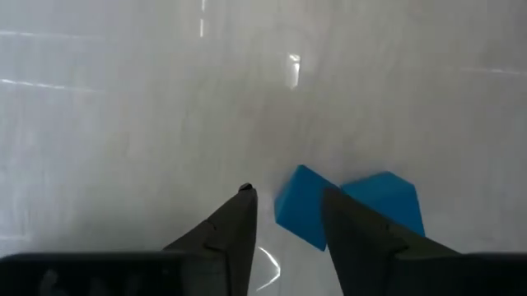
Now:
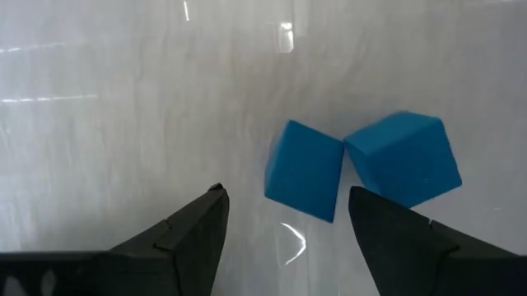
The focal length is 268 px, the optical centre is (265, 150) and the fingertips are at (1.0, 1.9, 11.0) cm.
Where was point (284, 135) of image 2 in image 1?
[295, 175]
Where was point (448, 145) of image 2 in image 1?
[418, 211]
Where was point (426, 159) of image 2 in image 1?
[399, 215]
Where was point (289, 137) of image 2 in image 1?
[299, 177]
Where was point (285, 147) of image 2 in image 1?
[295, 185]
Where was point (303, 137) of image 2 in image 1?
[310, 179]
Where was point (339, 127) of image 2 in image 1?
[337, 176]
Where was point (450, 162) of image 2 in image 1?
[420, 226]
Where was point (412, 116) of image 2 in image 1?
[394, 178]
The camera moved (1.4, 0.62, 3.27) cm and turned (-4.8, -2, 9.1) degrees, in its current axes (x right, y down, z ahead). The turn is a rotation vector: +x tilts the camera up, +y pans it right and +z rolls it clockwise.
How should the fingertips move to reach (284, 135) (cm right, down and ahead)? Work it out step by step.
Same point in image 1: (295, 175)
Lens distortion: small
With the camera's turn undone = (295, 175) rotated by (4.8, 2, -9.1) degrees = (306, 147)
Shift in x = 306 - 284 = 22 px
Pixels from centre = 306 - 265 = 41 px
Depth = (focal length * move right - pixels from centre * move ahead) / shift = (268 * 1.4 - 41 * 3.27) / 22 = (375.2 - 134.07) / 22 = 241.13 / 22 = 11.0 cm
Right of the camera = (x - centre x) * depth / focal length = (284 - 265) * 11.0 / 268 = 0.8 cm
Down from the camera = (y - centre y) * depth / focal length = (135 - 150) * 11.0 / 268 = -0.6 cm
From the fingertips = (right, down, depth) - fingertips = (0.8, -0.6, 11.0) - (1.0, 1.9, 11.0) = (-0.2, -2.5, 0.0) cm
Is that point where the fingertips would close? no
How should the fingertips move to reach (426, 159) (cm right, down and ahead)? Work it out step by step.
Same point in image 1: (399, 215)
Lens distortion: small
With the camera's turn undone = (399, 215) rotated by (4.8, 2, -9.1) degrees = (416, 170)
Shift in y = 170 - 159 = 11 px
Pixels from centre = 170 - 150 = 20 px
Depth = (focal length * move down - pixels from centre * move ahead) / shift = (268 * 0.62 - 20 * 3.27) / 11 = (166.16 - 65.4) / 11 = 100.76 / 11 = 9.2 cm
Right of the camera = (x - centre x) * depth / focal length = (426 - 265) * 9.2 / 268 = 5.5 cm
Down from the camera = (y - centre y) * depth / focal length = (159 - 150) * 9.2 / 268 = 0.3 cm
From the fingertips = (right, down, depth) - fingertips = (5.5, 0.3, 9.2) - (1.0, 1.9, 11.0) = (4.5, -1.6, -1.8) cm
Is that point where the fingertips would close? no
